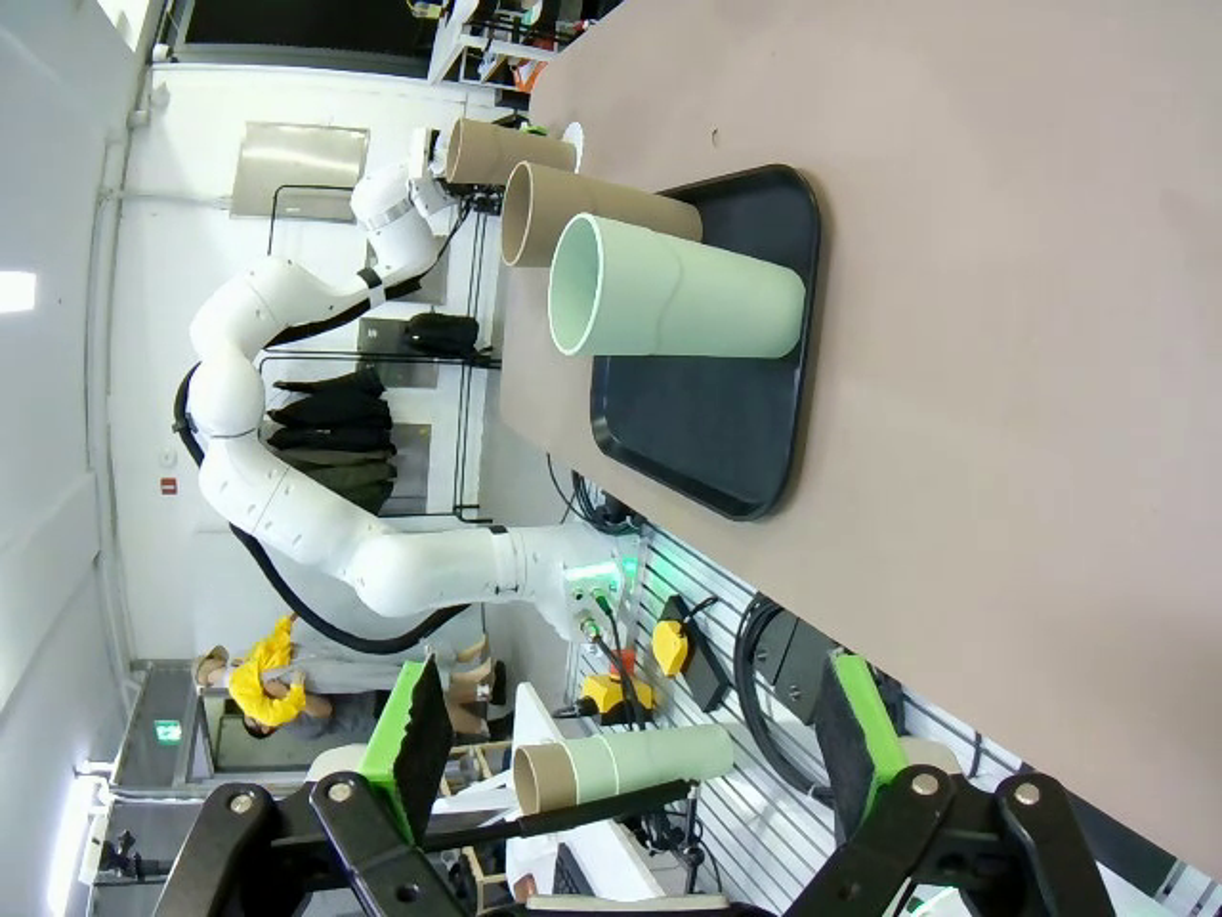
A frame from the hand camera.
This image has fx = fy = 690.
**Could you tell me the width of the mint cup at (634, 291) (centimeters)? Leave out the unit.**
7.2

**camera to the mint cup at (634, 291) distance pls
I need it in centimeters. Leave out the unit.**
38.2

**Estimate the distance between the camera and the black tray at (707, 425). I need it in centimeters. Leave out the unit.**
56.6

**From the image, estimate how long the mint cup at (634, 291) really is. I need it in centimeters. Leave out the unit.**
17.1

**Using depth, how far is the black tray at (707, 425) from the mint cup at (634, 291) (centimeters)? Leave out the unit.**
20.5

